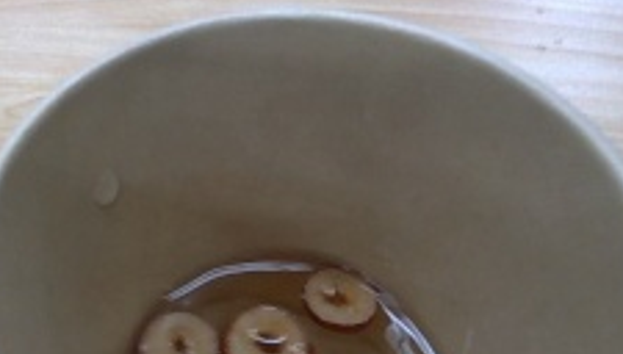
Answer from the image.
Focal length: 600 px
- Less than 20 cm from the camera: is that where the paper cup at x=330, y=280 is?
= Yes.
- Tell me how far it is between the paper cup at x=330, y=280 and the spot at x=294, y=280. (Unit: centimetres) Just the number.
= 0.8
- what's the real distance the spot at x=502, y=330 to the spot at x=65, y=233
(Unit: centimetres) Just the number.
= 6.7
- How far from the camera would you say the spot at x=455, y=280 is? (Unit: centimetres) Just the number.
= 10.4
- Is the spot at x=294, y=280 nearer to the camera than the spot at x=549, y=230, or the other way round?
= spot at x=549, y=230
- Distance of the spot at x=502, y=330 from the lens? (Unit: centimetres) Just the number.
= 9.5
- So how far away from us is the spot at x=458, y=208 in this picture? (Unit: centimetres) Just the number.
= 10.0
- From the camera, how far is the spot at x=65, y=233? (Unit: centimetres) Just the number.
= 8.2
